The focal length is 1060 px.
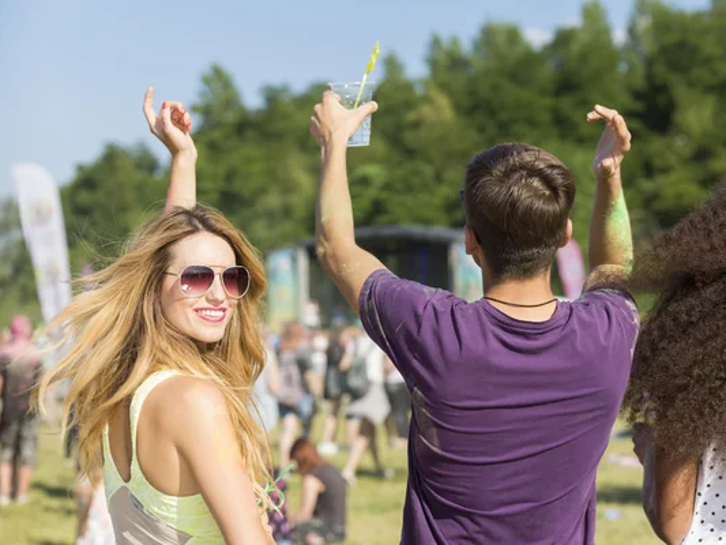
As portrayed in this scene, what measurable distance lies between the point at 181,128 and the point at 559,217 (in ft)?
4.41

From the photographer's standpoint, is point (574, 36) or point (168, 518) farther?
point (574, 36)

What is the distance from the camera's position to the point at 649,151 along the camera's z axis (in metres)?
53.9

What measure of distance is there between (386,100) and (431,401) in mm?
63285

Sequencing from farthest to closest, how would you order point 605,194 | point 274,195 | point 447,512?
point 274,195 > point 605,194 > point 447,512

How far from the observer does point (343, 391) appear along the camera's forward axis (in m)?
13.9

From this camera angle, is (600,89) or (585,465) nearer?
(585,465)

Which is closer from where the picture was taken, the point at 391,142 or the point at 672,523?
the point at 672,523

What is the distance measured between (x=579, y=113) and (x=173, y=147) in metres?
56.7

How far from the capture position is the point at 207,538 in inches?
90.3

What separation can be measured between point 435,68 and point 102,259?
70752mm

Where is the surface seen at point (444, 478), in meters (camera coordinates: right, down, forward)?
(0.17, 0.43, 2.21)

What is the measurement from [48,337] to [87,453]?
563mm

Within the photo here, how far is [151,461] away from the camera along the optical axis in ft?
7.36

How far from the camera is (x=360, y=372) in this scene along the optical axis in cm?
1273

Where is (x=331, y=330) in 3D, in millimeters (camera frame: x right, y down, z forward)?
(-441, 814, 14896)

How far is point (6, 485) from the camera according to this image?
1126 cm

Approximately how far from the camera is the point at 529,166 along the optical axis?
220cm

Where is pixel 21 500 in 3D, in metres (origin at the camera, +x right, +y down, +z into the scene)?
(-3.65, 2.43, 11.32)

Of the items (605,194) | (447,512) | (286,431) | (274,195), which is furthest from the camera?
(274,195)

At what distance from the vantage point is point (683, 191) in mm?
49701

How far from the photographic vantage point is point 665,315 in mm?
2382

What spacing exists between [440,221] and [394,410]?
42148 mm
